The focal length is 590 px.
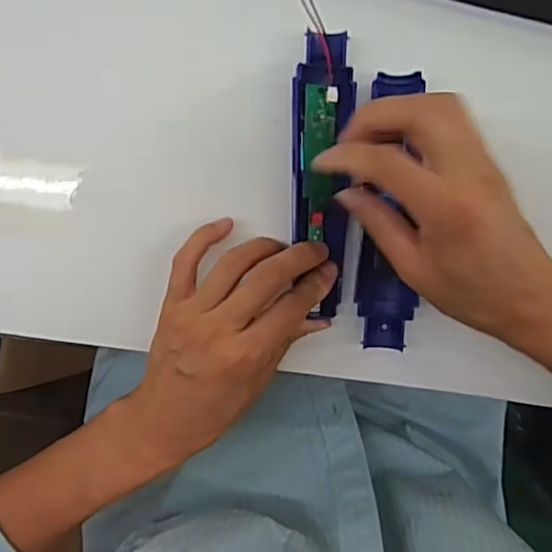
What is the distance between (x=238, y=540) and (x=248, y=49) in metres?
0.307

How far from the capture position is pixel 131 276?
1.390 ft

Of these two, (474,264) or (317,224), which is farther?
(317,224)

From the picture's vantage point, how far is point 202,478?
0.443 metres

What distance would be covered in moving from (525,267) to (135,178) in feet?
0.855

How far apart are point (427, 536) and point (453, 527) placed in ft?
0.056

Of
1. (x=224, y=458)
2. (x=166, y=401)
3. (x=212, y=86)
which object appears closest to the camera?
(x=166, y=401)

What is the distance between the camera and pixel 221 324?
0.332 m

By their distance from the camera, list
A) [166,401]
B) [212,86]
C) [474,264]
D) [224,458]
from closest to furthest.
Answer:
[474,264]
[166,401]
[212,86]
[224,458]

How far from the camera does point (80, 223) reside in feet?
1.353

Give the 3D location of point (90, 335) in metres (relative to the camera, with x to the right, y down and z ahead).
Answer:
(-0.132, 0.042, 0.420)

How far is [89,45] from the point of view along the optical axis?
1.270 feet

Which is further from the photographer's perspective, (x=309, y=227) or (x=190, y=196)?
(x=190, y=196)

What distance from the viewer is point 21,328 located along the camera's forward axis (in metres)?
0.407

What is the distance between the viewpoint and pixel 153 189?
41.7 cm

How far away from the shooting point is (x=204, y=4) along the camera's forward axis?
1.247 ft

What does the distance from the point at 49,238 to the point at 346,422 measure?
0.255 meters

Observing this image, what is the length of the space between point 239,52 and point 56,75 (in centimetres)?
12.1

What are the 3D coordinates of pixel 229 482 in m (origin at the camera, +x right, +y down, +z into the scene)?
(-0.035, 0.154, 0.441)

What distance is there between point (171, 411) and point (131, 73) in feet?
0.735

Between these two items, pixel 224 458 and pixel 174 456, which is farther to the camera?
pixel 224 458

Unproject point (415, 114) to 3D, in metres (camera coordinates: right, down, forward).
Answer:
(0.070, -0.081, 0.298)

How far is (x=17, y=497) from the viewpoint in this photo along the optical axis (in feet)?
1.169
